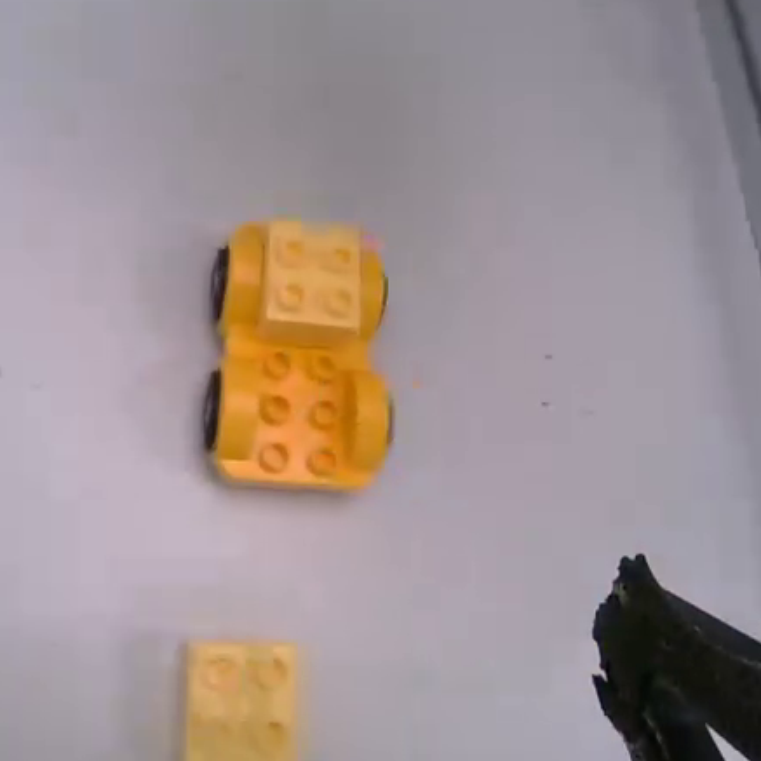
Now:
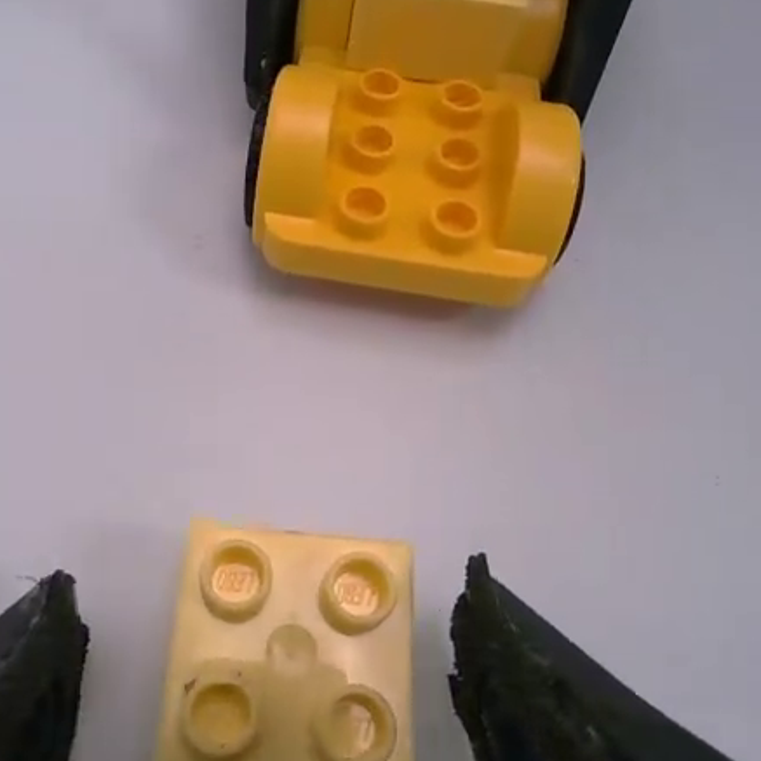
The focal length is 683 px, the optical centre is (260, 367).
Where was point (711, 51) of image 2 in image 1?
[486, 279]
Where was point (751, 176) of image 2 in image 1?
[497, 379]
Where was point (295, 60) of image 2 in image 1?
[225, 331]
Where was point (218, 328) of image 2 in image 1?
[190, 505]
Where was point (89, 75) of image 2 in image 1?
[90, 311]
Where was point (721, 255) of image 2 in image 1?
[473, 437]
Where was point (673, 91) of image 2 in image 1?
[460, 313]
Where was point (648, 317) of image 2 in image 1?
[429, 482]
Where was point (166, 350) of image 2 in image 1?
[161, 522]
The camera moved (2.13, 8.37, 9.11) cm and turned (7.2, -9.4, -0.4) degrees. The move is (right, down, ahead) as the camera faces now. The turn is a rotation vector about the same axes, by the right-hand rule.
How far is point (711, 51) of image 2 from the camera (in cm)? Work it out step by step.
In image 1: (486, 279)
Lens distortion: small
Corrected for the turn = (486, 279) rotated by (-7.2, 9.4, 0.4) degrees = (617, 364)
Disparity in y = 364 - 51 = 313 px
Pixels from centre = 364 - 367 = -3 px
Depth = (focal length * move down - pixels from centre * move ahead) / disparity = (683 * 8.37 - (-3) * 9.11) / 313 = (5716.71 - (-27.33)) / 313 = 5744.04 / 313 = 18.4 cm
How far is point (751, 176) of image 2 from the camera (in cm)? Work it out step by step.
In image 1: (497, 379)
Lens distortion: small
Corrected for the turn = (497, 379) rotated by (-7.2, 9.4, 0.4) degrees = (635, 472)
Disparity in y = 472 - 176 = 296 px
Pixels from centre = 472 - 367 = 105 px
Depth = (focal length * move down - pixels from centre * move ahead) / disparity = (683 * 8.37 - 105 * 9.11) / 296 = (5716.71 - 956.55) / 296 = 4760.16 / 296 = 16.1 cm
